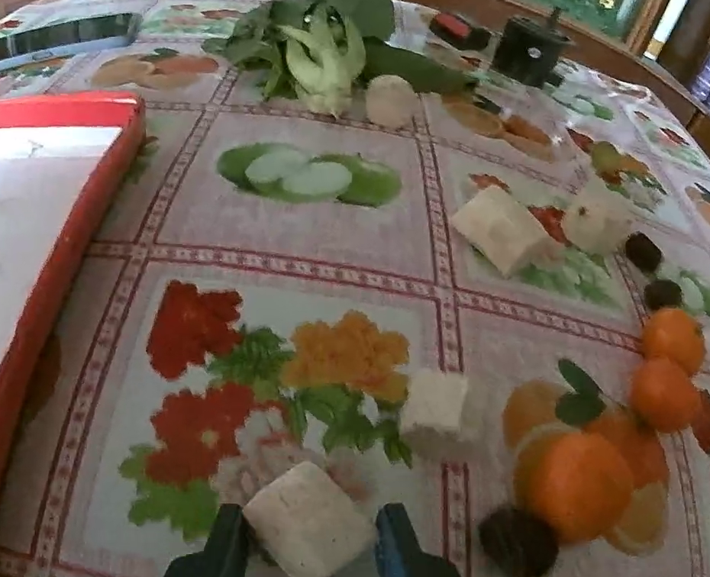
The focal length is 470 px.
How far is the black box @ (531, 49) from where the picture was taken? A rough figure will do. 0.38 m
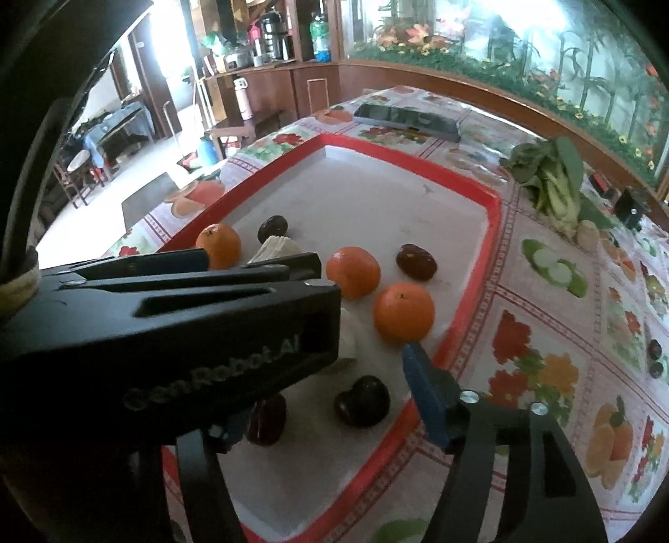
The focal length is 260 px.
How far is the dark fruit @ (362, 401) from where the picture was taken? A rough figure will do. 0.11 m
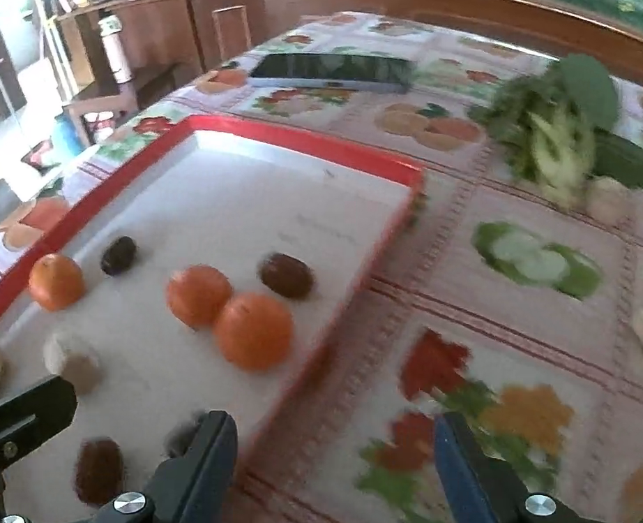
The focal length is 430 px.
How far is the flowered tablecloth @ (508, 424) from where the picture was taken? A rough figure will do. 0.17 m
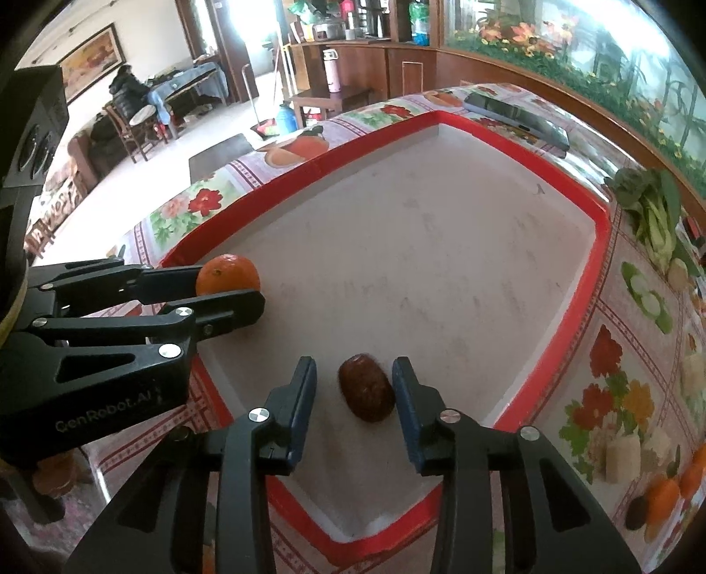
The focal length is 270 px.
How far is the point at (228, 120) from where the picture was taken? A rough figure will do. 2.28 m
